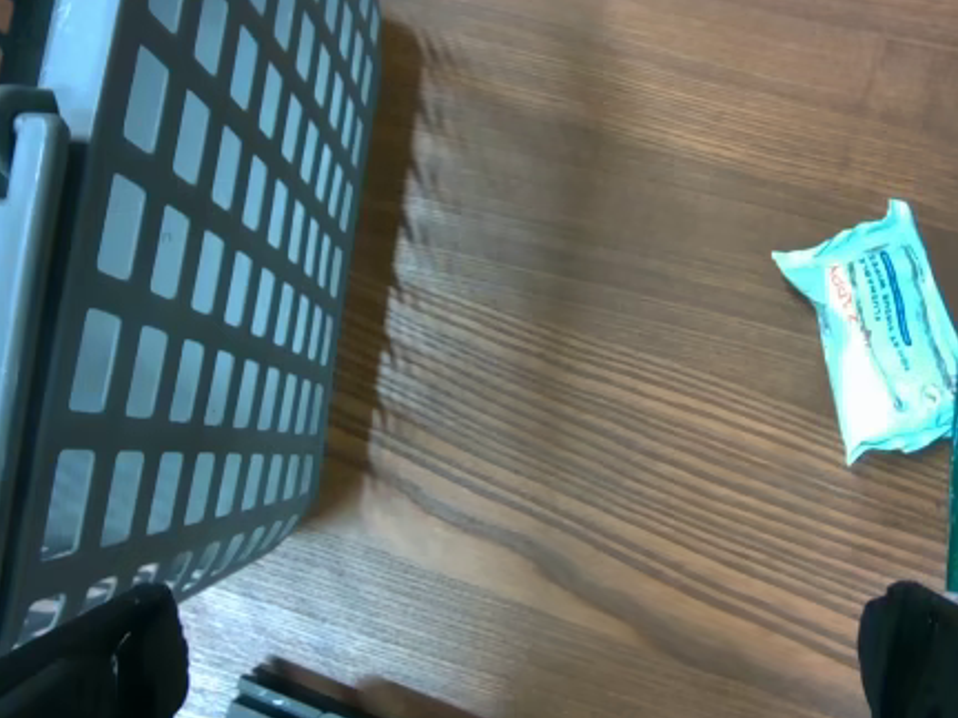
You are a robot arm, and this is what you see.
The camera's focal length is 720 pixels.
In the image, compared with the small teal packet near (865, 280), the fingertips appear lower.
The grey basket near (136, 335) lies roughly 15.8 centimeters from the fingertips.
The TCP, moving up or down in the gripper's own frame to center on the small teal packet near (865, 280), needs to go 4.8 centimeters down.
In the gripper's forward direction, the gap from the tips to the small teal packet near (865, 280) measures 27.5 centimeters.
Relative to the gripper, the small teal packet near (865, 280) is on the right.
